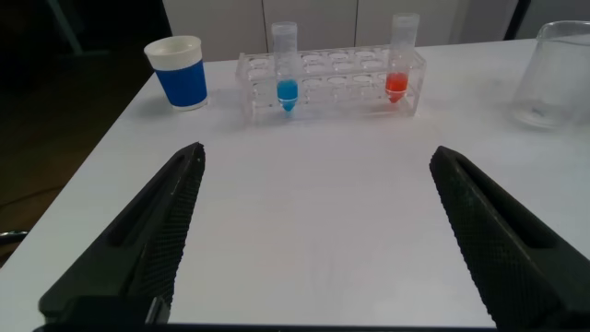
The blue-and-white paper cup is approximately 6.4cm in width.
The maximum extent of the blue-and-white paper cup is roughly 10.6cm.
